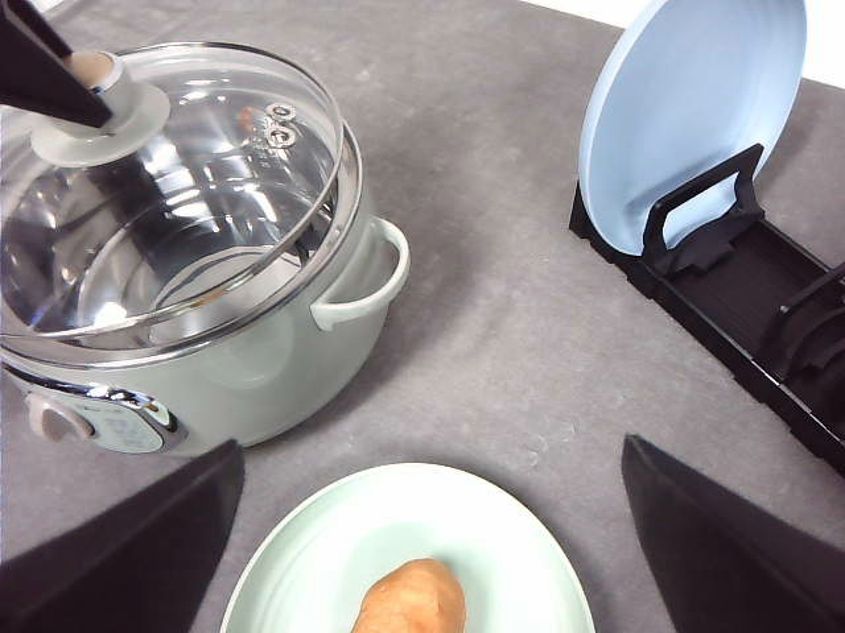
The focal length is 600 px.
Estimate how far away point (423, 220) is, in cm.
51.5
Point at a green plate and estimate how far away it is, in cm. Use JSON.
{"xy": [383, 517], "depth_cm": 36.9}
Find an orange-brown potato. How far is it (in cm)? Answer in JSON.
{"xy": [417, 599], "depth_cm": 30.0}
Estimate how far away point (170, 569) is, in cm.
9.5
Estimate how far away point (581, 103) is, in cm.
59.0
